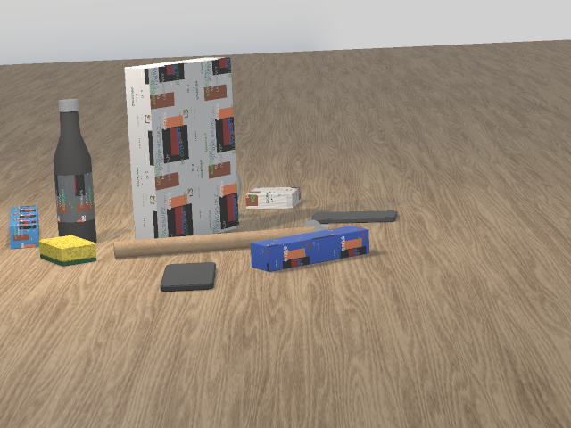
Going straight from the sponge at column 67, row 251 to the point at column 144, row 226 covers 0.16 m.
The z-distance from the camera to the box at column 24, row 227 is 2.40 m.
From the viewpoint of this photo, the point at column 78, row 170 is 2.37 m away.
